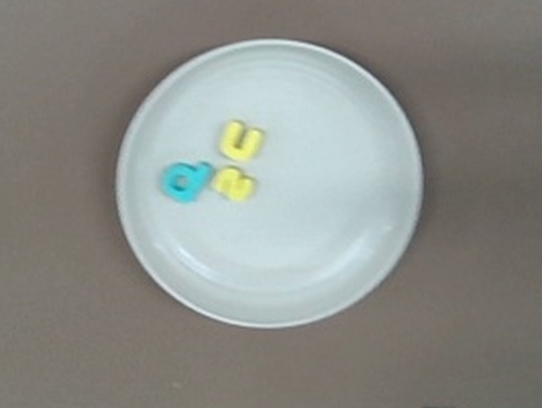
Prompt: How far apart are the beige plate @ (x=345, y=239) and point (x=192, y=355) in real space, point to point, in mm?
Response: roughly 143 mm

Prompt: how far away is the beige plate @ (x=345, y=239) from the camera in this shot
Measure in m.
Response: roughly 0.550 m

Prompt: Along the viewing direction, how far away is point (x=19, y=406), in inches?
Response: roughly 23.5 in

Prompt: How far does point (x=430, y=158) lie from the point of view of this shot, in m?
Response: roughly 0.540 m

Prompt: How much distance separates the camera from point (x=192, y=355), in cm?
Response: roughly 58.6 cm

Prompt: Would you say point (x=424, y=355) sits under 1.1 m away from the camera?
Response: yep

